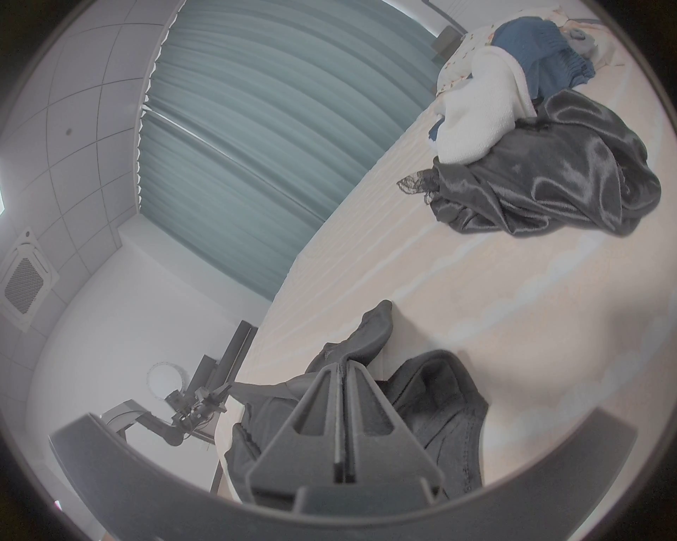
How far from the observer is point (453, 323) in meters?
0.133

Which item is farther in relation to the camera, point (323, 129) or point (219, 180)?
point (219, 180)

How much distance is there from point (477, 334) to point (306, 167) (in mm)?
1541

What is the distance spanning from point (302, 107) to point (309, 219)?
921 millimetres

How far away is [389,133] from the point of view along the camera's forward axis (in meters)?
1.069

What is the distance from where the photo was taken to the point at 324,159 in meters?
1.271

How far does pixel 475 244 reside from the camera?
15.1cm

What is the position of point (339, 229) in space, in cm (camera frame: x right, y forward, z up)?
(0.8, 73.0, 17.0)

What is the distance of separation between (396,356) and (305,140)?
4.952 feet

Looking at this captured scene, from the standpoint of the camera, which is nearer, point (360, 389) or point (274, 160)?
point (360, 389)

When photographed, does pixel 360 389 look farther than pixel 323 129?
No

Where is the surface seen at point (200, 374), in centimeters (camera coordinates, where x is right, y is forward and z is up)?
(-159.3, 163.4, -120.6)

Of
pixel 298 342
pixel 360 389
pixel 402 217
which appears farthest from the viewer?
pixel 298 342

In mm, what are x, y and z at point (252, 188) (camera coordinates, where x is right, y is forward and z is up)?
(-782, 1499, 753)

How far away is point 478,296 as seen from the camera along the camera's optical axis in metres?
0.125

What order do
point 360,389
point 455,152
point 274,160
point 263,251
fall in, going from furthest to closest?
point 263,251
point 274,160
point 455,152
point 360,389

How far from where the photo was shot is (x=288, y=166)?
1336 millimetres

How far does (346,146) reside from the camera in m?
1.182

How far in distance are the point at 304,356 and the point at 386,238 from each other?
0.278m

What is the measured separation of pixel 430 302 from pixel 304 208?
1.564m

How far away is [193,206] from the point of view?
1.683 meters

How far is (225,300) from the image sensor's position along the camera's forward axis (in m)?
2.216

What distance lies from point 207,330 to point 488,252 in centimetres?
274.4
